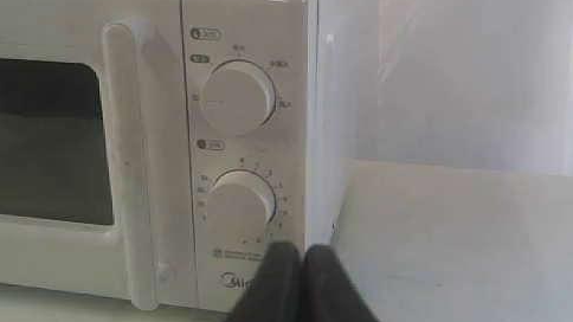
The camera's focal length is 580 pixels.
Projected onto the approach axis, the distance from the fingertips to the handle located at (137, 171) comes to 24.9 centimetres.
To line up with the handle located at (137, 171), the gripper must shift left.
